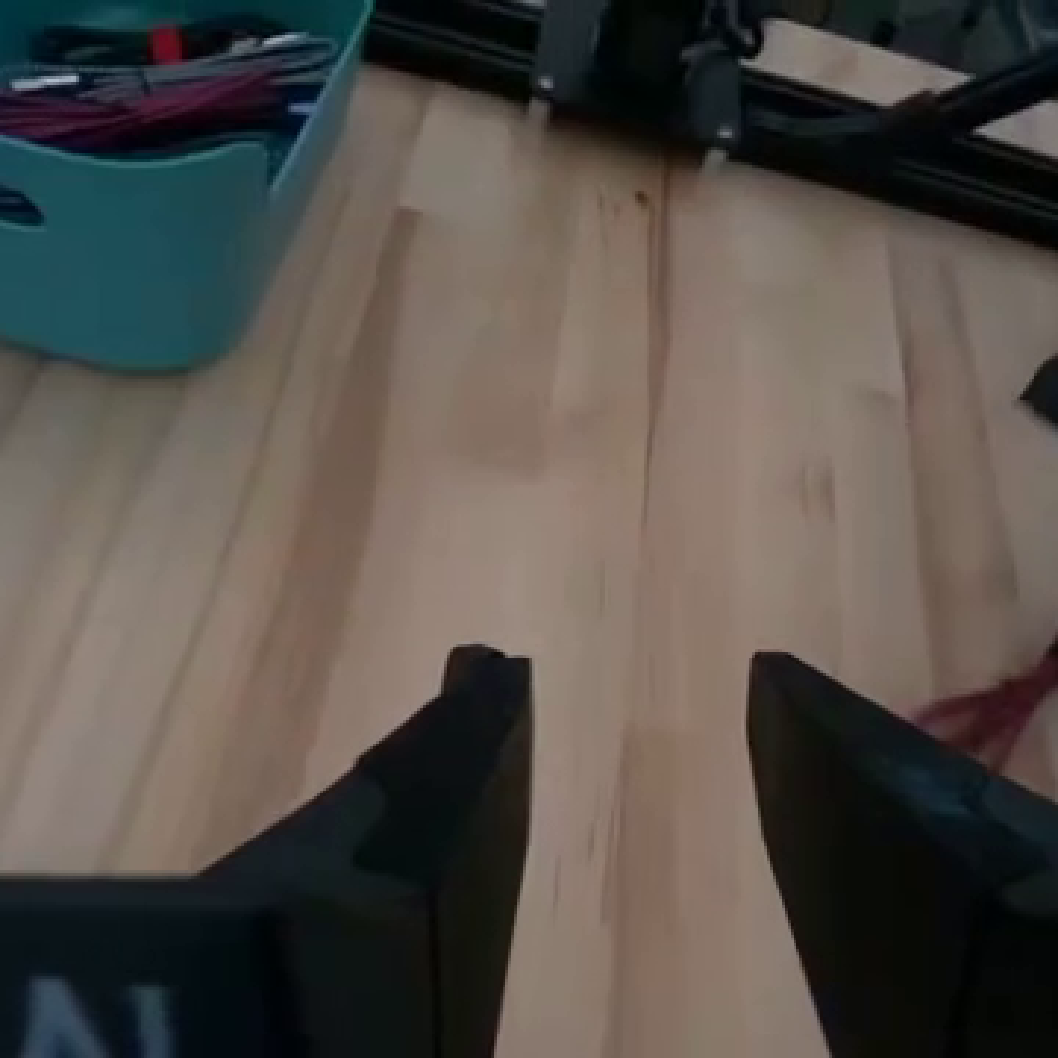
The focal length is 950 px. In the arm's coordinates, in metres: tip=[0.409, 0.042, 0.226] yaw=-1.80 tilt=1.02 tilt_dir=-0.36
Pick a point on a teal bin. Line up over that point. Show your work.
Teal bin: at (69, 268)
Going straight down, the gripper lands at: (450, 1055)
Offset right in the picture ≈ -0.163 m
Offset up in the picture ≈ 0.228 m
Picture right, in the arm's axes = (cos(yaw), sin(yaw)) = (cos(-1.80), sin(-1.80)) = (-0.227, -0.974)
Picture up, in the arm's axes = (-sin(yaw), cos(yaw)) = (0.974, -0.227)
Move = offset right × picture right + offset up × picture up = -0.163 × (-0.227, -0.974) + 0.228 × (0.974, -0.227) = (0.259, 0.107) m
New position = tip + move = (0.409, 0.042) + (0.259, 0.107) = (0.668, 0.149) m
Length of the move = √(0.259² + 0.107²) = 0.280 m
Lined up before moving (within 0.02 m)? 0.280 ≥ 0.02, so no
